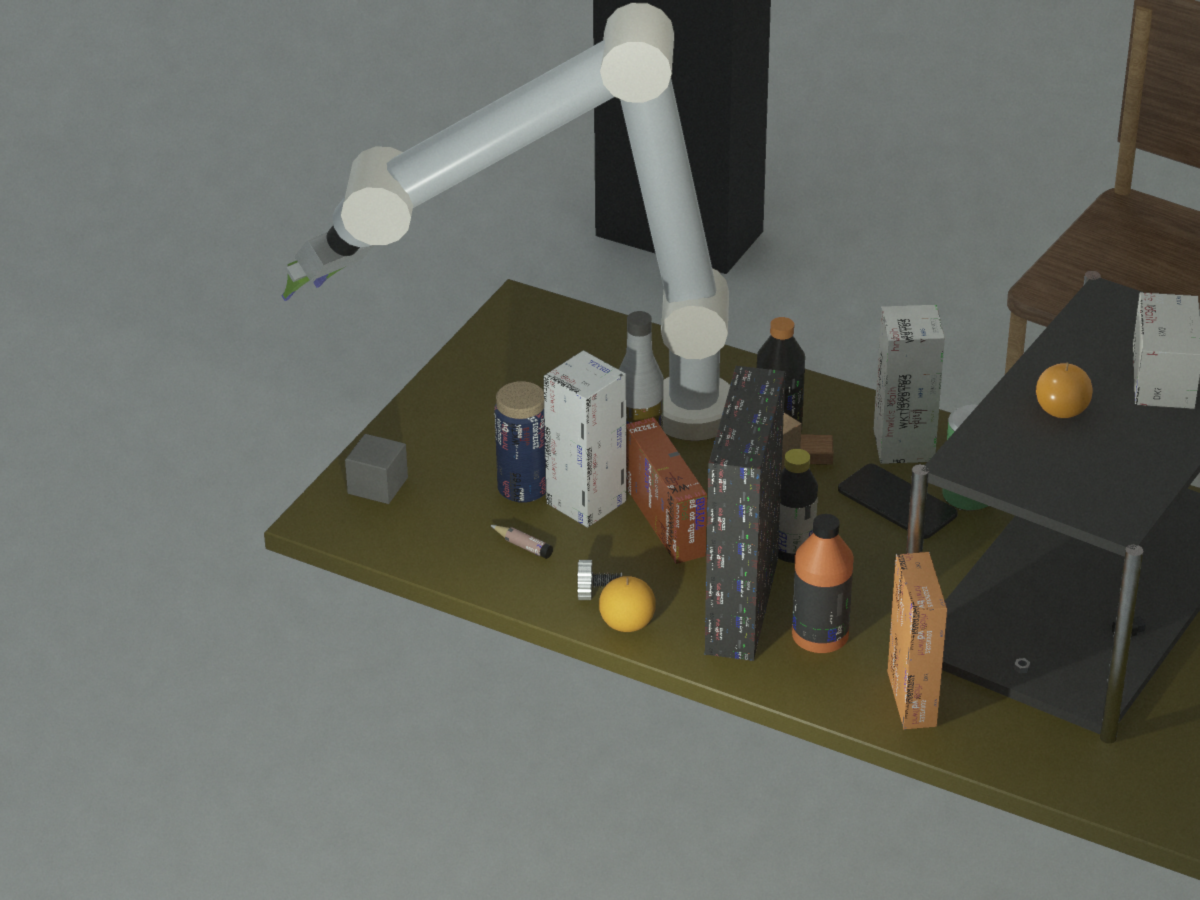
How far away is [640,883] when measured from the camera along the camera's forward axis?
4353 millimetres

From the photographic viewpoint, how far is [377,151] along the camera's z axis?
3465mm

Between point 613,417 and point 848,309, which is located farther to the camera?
point 848,309

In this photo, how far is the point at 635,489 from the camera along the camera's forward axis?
358.9 centimetres

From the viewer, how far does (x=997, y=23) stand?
250.11 inches

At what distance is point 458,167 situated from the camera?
3421 mm

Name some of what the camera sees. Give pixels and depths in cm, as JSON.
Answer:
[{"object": "box", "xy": [585, 438], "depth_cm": 347.9}, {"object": "marker", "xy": [525, 541], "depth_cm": 352.2}]

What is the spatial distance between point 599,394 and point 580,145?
2580 mm

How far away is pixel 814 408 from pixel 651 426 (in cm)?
28.7

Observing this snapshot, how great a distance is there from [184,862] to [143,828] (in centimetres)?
10.1

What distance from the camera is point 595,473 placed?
11.565ft

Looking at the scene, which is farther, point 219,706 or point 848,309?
point 848,309

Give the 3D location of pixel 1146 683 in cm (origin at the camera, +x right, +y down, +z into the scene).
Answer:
(63.1, 26.9, 333.5)

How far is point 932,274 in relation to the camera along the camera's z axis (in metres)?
5.600

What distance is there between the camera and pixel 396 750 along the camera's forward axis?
458.1 centimetres

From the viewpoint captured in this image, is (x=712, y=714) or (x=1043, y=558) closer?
(x=1043, y=558)

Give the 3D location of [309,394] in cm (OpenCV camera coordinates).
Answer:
(-53.4, -10.2, 531.4)

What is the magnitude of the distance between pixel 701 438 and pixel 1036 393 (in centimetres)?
55.9
